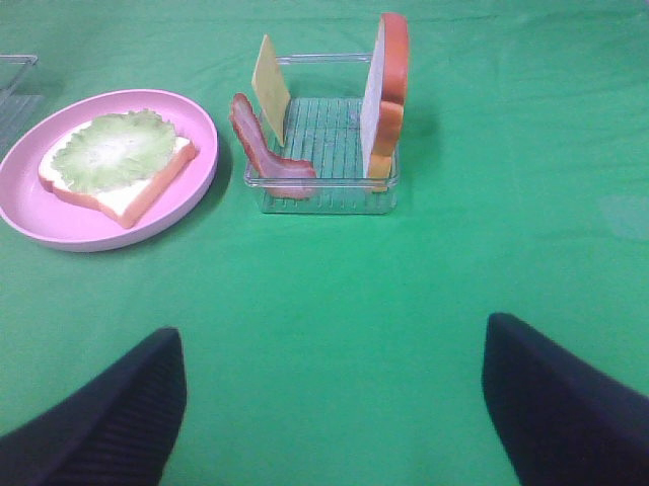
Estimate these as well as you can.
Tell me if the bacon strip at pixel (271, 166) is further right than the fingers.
Nope

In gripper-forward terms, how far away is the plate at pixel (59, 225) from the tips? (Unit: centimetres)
About 34.4 centimetres

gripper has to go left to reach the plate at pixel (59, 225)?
Yep

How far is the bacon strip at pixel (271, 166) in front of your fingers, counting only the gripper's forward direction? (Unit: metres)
About 0.360 metres

